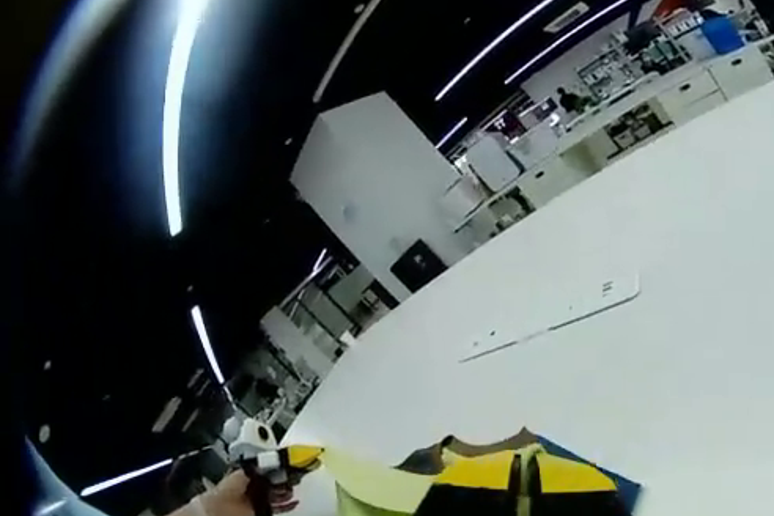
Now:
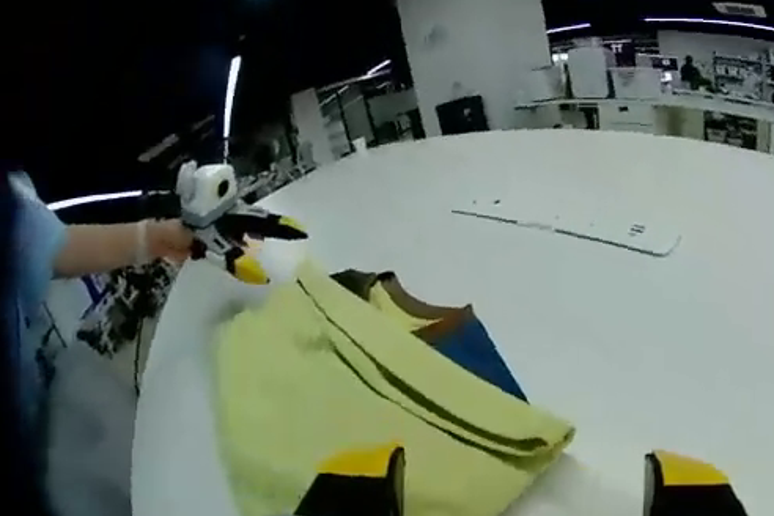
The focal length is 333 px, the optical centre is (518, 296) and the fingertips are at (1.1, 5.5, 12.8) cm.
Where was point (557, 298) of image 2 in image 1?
[582, 382]
